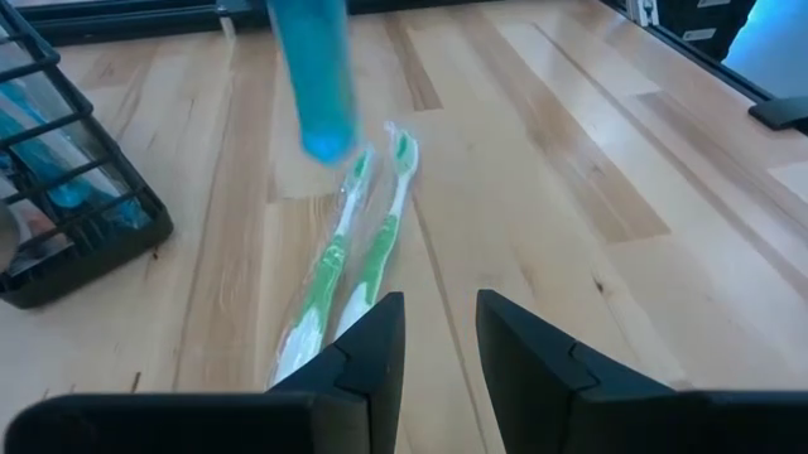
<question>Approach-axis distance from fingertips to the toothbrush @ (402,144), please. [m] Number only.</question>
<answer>0.160</answer>
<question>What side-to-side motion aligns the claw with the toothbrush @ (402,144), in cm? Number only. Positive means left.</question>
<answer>1.4</answer>
